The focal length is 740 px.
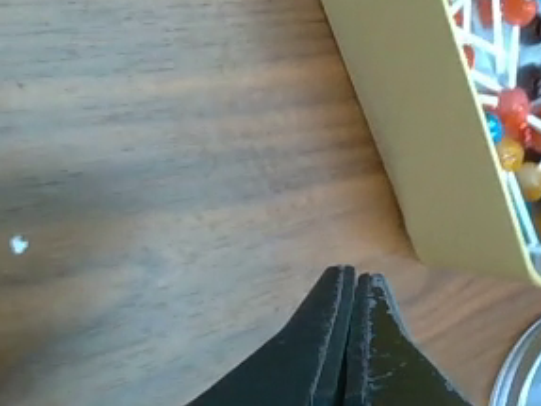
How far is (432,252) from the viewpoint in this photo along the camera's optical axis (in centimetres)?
23.4

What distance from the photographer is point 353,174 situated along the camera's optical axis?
23.1 centimetres

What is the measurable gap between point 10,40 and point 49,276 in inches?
2.21

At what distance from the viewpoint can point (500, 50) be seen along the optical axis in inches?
9.90

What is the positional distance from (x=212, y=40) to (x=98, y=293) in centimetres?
7.3

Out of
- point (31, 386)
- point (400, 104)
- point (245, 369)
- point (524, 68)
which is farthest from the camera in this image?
point (524, 68)

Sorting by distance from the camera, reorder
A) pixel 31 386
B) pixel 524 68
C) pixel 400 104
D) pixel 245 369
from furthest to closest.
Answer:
pixel 524 68 > pixel 400 104 > pixel 31 386 > pixel 245 369

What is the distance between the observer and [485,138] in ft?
0.625

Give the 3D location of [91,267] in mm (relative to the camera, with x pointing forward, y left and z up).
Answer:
(193, 43, -15)

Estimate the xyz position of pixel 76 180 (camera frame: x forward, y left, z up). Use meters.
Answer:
(0.190, 0.046, 0.006)

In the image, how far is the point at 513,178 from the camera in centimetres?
24.9

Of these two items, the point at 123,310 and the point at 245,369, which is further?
the point at 123,310

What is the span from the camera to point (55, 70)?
185 mm

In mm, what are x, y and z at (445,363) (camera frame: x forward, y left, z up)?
(256, -62, -57)

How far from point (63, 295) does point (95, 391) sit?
1.03 inches

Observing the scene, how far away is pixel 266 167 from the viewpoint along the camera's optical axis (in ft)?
0.708

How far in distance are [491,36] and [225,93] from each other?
0.104 metres

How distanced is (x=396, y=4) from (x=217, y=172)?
6.7 cm

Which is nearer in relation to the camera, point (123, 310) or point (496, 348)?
point (123, 310)

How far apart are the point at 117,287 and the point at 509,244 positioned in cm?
10.6

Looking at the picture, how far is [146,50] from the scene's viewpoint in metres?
0.196

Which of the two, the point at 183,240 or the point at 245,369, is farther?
the point at 183,240

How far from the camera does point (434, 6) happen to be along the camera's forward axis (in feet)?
0.599
